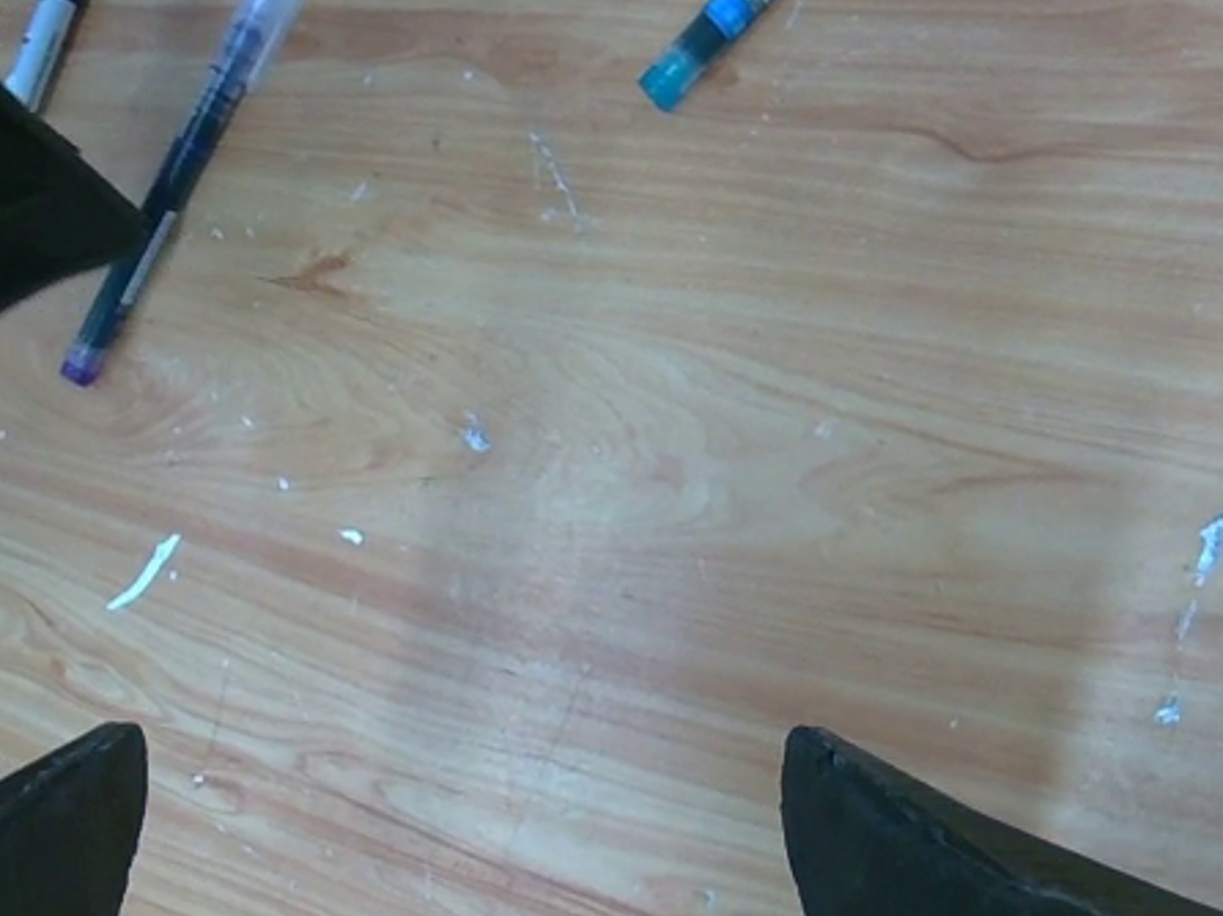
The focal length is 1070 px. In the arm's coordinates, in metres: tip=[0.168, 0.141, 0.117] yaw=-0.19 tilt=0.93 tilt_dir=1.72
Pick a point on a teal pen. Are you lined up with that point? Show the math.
Teal pen: pixel (675, 69)
Going straight down, the gripper lands at: (634, 688)
Offset right in the image ≈ 0.012 m
Offset up in the image ≈ 0.139 m
Image right, in the arm's axes = (cos(yaw), sin(yaw)) = (cos(-0.19), sin(-0.19)) = (0.982, -0.189)
Image up, in the arm's axes = (-sin(yaw), cos(yaw)) = (0.189, 0.982)
Move = offset right × image right + offset up × image up = 0.012 × (0.982, -0.189) + 0.139 × (0.189, 0.982) = (0.038, 0.134) m
New position = tip + move = (0.168, 0.141) + (0.038, 0.134) = (0.206, 0.275) m
Length of the move = √(0.038² + 0.134²) = 0.139 m
Lined up (within 0.02 m)? 0.139 ≥ 0.02, so no
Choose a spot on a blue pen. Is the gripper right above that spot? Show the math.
Blue pen: pixel (53, 12)
Going straight down, the gripper lands at: (634, 688)
Offset right in the image ≈ -0.174 m
Offset up in the image ≈ 0.193 m
Image right, in the arm's axes = (cos(yaw), sin(yaw)) = (cos(-0.19), sin(-0.19)) = (0.982, -0.189)
Image up, in the arm's axes = (-sin(yaw), cos(yaw)) = (0.189, 0.982)
Move = offset right × image right + offset up × image up = -0.174 × (0.982, -0.189) + 0.193 × (0.189, 0.982) = (-0.134, 0.222) m
New position = tip + move = (0.168, 0.141) + (-0.134, 0.222) = (0.034, 0.363) m
Length of the move = √((-0.134)² + 0.222²) = 0.259 m
Lined up (within 0.02 m)? 0.259 ≥ 0.02, so no
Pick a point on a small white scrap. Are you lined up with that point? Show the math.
Small white scrap: pixel (163, 549)
Going straight down, the gripper lands at: (634, 688)
Offset right in the image ≈ -0.141 m
Offset up in the image ≈ 0.034 m
Image right, in the arm's axes = (cos(yaw), sin(yaw)) = (cos(-0.19), sin(-0.19)) = (0.982, -0.189)
Image up, in the arm's axes = (-sin(yaw), cos(yaw)) = (0.189, 0.982)
Move = offset right × image right + offset up × image up = -0.141 × (0.982, -0.189) + 0.034 × (0.189, 0.982) = (-0.132, 0.060) m
New position = tip + move = (0.168, 0.141) + (-0.132, 0.060) = (0.036, 0.201) m
Length of the move = √((-0.132)² + 0.060²) = 0.145 m
Lined up (within 0.02 m)? 0.145 ≥ 0.02, so no
